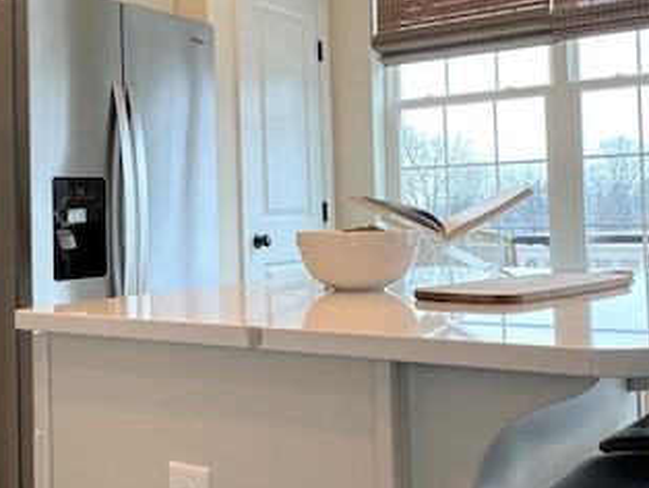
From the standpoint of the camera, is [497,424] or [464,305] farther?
[464,305]

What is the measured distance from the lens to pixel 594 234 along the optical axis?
150 inches

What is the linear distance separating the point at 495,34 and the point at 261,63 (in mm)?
981

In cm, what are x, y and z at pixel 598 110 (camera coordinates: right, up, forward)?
(108, 54, 380)

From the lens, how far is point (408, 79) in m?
4.24

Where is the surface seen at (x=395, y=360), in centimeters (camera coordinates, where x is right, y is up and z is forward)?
(8, -13, 109)

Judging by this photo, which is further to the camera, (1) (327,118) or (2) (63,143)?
(1) (327,118)

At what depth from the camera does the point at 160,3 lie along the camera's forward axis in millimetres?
3408

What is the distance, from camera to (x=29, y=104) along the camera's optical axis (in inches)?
102

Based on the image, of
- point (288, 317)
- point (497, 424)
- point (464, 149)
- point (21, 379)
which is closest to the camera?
point (497, 424)

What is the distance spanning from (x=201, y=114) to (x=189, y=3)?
0.51 meters

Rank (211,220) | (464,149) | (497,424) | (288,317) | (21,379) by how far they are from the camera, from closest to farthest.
(497,424)
(288,317)
(21,379)
(211,220)
(464,149)

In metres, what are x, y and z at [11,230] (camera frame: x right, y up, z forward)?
(-0.92, 0.04, 2.64)

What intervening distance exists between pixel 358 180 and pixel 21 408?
2.05 m

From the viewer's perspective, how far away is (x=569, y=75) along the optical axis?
12.6 ft

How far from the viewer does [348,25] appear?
13.9 ft

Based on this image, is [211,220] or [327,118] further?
[327,118]

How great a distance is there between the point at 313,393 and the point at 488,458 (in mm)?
234

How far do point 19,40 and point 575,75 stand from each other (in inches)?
89.6

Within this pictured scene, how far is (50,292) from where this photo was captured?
8.72ft

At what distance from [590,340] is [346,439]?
1.01ft

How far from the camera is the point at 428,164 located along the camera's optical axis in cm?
420

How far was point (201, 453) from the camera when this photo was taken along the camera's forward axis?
1254mm
